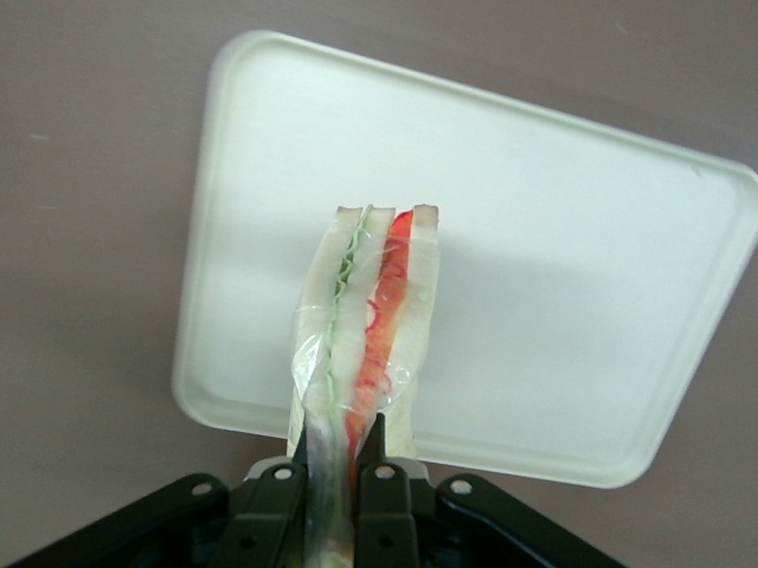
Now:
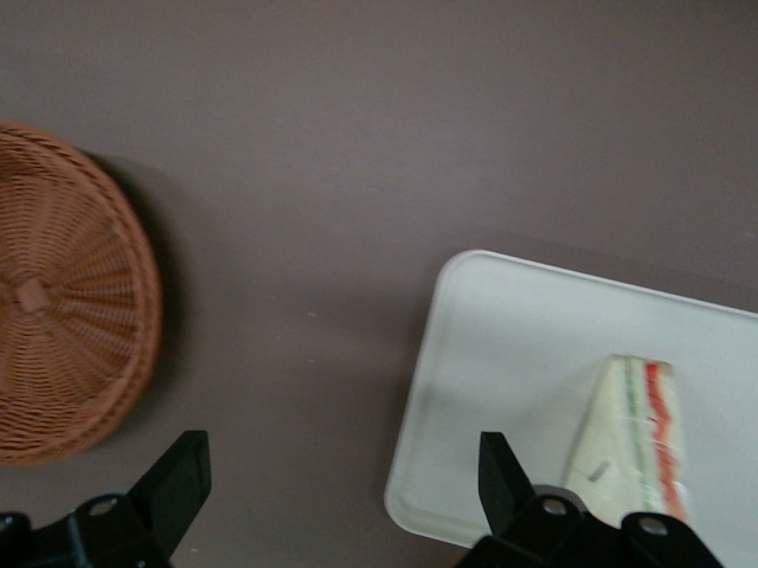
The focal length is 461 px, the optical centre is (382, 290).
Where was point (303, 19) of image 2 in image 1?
out of view
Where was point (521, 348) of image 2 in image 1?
[340, 183]
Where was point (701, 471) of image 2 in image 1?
[552, 329]
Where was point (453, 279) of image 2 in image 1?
[239, 82]
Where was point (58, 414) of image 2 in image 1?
out of view
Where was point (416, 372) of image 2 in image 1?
[201, 220]
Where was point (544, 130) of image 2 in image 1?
out of view
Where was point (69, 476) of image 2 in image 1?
out of view
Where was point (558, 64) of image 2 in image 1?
out of view
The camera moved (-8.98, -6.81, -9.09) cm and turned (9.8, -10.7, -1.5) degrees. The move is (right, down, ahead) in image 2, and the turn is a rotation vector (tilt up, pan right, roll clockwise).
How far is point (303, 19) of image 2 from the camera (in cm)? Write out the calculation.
In image 1: out of view, so can't triangulate
Depth by eye ≈ 38.3 cm
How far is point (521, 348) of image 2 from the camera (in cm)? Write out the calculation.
In image 1: (340, 183)
Lens distortion: small
Without the rotation = (340, 183) rotated by (-9.8, 10.7, 1.5) degrees = (428, 264)
Parallax in x = 428 − 521 = -93 px
Pixels from centre = 428 − 382 = 46 px
Depth = (focal length × move right − pixels from centre × move ahead) ÷ parallax = (461 × (-8.98) − 46 × (-9.09)) ÷ (-93) = (-4139.78 − (-418.14)) ÷ (-93) = -3721.64 ÷ (-93) = 40.0 cm
